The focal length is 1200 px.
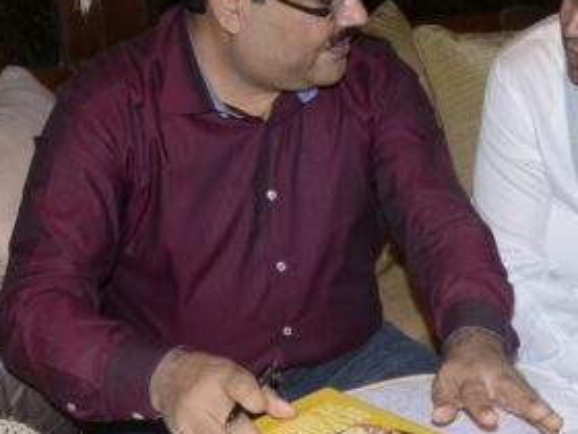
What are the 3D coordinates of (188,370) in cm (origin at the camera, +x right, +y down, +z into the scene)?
(-10, 16, 129)

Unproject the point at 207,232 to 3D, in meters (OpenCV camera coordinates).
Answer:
(-0.11, 0.02, 1.70)

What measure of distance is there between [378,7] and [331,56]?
0.97 m

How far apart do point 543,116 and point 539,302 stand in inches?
11.1

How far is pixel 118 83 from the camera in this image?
1.67 m

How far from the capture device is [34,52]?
2.46 meters

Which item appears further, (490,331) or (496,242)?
(496,242)

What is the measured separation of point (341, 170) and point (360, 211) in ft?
0.25

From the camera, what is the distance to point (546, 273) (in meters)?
1.83

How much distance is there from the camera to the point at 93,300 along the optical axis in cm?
156

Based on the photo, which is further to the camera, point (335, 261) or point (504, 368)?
point (335, 261)

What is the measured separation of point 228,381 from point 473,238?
508 millimetres

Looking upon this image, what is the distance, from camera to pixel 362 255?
1809 millimetres

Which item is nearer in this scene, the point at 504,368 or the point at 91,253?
the point at 504,368

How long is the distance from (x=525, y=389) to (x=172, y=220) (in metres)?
0.60

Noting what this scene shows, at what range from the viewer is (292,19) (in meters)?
1.58

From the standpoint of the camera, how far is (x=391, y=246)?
2308 mm

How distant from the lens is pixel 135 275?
1738 millimetres

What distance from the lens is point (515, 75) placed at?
5.97 ft

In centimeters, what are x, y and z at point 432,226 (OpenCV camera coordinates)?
(20, 1, 167)

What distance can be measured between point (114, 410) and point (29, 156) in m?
0.62
